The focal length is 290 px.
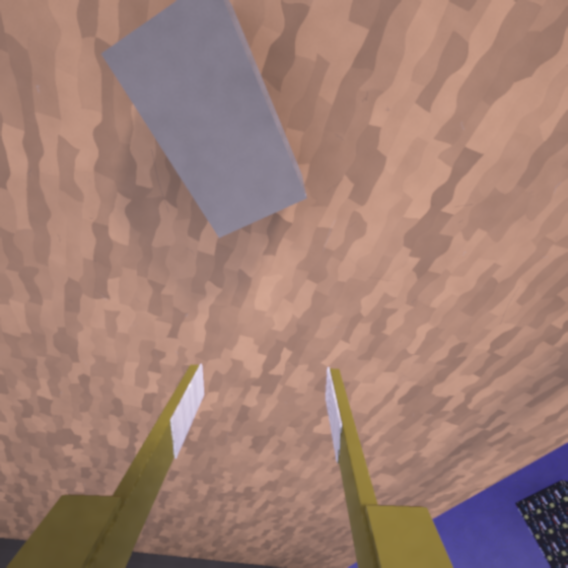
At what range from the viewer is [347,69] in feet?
0.596

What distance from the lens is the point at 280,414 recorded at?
390 millimetres

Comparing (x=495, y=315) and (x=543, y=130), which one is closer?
(x=543, y=130)

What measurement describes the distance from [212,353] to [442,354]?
0.256 metres

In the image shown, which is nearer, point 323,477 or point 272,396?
point 272,396

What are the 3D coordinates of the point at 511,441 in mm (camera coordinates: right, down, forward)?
(335, 232, 430)

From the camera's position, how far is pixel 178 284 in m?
0.272

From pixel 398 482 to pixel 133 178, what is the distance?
0.596m

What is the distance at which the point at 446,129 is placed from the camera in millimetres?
200

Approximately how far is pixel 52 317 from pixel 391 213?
338 mm

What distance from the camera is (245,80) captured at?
0.461 feet

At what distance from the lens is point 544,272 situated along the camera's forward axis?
26.5 cm

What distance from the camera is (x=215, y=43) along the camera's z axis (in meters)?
0.133

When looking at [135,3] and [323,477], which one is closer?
[135,3]

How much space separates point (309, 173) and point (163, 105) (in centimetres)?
10.6

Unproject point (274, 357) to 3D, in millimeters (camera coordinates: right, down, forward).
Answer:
(-11, 83, 328)

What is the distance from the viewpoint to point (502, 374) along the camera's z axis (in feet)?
1.132
